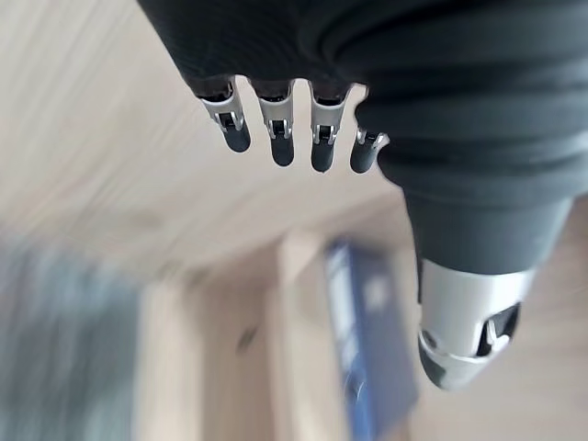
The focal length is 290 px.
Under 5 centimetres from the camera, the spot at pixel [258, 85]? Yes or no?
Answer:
no
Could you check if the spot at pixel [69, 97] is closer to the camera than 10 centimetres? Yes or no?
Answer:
no
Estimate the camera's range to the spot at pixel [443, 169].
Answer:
5.1 centimetres
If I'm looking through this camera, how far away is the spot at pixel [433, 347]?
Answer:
7.5 centimetres
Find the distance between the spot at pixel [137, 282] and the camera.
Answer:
55.3 centimetres
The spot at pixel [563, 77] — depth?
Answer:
3.9 centimetres
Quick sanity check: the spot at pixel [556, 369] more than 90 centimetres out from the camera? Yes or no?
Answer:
no
